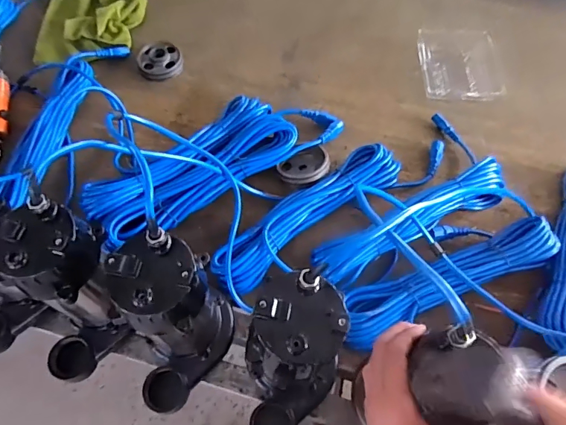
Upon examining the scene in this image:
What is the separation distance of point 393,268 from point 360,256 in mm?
84

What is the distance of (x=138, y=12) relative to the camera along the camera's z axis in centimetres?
90.1

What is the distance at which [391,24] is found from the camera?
0.89 meters

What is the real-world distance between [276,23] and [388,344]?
757 millimetres

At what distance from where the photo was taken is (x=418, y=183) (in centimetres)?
74.2

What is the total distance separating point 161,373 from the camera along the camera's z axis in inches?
21.27

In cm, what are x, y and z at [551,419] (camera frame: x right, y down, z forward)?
(17.2, 13.3, 28.3)

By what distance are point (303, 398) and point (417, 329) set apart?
21.0 cm

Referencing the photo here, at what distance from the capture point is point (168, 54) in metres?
0.84

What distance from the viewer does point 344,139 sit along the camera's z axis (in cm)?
79.3

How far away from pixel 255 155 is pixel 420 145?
1.009 ft

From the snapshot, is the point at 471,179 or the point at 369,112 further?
the point at 369,112

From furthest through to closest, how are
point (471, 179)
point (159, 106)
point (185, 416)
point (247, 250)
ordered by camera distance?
point (185, 416), point (159, 106), point (471, 179), point (247, 250)

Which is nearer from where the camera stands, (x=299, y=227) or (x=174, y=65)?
(x=299, y=227)

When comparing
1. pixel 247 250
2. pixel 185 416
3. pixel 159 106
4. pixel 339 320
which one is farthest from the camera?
pixel 185 416

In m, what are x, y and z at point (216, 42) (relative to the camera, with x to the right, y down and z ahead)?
(-0.145, -0.370, 0.900)

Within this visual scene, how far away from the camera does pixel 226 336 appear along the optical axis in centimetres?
58.3

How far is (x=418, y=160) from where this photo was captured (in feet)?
2.52

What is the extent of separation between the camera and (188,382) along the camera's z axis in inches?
21.55

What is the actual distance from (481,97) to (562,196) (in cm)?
23.2

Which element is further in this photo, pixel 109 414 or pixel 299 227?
pixel 109 414

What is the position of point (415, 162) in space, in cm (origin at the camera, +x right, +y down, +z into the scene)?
(23.9, -9.1, 76.6)

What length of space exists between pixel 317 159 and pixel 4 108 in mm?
590
